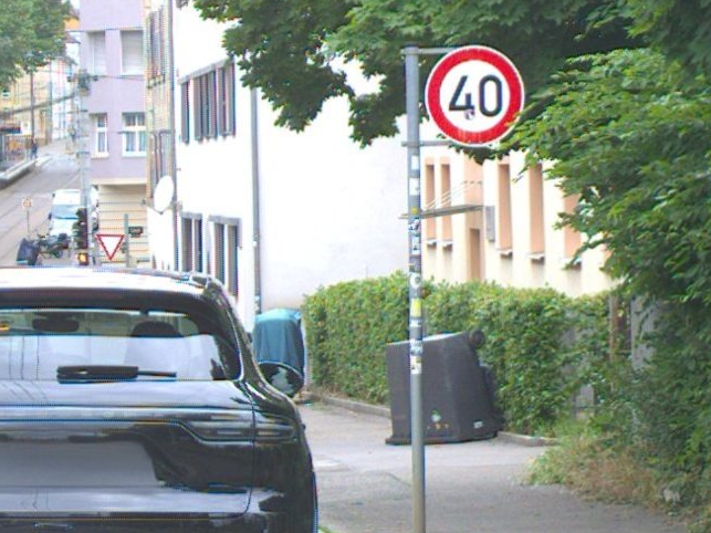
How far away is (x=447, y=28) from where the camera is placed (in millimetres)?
23603

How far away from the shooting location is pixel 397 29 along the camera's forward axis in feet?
78.0

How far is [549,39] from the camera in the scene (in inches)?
961

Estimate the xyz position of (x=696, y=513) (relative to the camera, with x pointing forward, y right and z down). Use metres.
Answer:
(24.02, 2.14, 1.55)

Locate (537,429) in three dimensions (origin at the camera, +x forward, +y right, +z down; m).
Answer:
(35.65, 1.70, 1.53)

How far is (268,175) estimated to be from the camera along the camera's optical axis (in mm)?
68511

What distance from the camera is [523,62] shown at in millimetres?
22688

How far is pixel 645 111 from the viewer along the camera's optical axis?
71.9ft

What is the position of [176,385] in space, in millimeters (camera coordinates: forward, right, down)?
(13641, -646, 425)

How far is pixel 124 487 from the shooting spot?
13.5 m

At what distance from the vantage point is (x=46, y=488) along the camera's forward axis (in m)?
13.5

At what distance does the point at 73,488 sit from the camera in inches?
533
